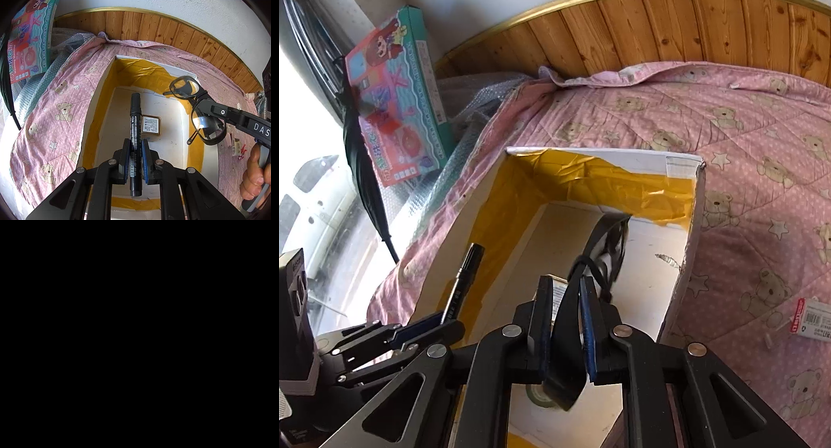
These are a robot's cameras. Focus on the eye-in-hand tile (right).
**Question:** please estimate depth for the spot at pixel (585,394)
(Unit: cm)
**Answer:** 21.2cm.

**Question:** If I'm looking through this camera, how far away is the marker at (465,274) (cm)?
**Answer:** 18.9cm.

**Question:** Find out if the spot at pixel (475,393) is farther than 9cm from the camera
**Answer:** No.

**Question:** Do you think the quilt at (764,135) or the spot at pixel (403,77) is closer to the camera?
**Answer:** The quilt at (764,135).

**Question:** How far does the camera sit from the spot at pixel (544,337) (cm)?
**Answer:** 8.1cm.

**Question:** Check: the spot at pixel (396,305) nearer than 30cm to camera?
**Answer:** No.

